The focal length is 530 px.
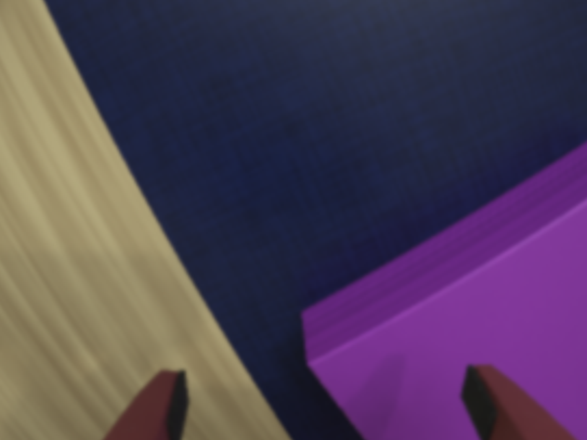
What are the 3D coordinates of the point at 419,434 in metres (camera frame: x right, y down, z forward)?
(0.035, 0.060, 0.137)

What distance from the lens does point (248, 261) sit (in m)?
0.149

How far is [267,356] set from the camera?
160 mm

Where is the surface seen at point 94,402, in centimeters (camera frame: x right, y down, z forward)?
(-6.8, 6.2, 16.5)

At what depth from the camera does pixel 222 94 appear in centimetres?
13.4

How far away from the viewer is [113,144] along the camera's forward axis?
13.7 centimetres

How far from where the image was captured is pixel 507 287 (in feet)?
0.403

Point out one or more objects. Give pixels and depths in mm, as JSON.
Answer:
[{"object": "box", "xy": [536, 313], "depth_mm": 126}]

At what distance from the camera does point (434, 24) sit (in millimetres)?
130

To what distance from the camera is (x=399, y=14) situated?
5.06 inches

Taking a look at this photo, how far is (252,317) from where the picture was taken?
15.5 cm
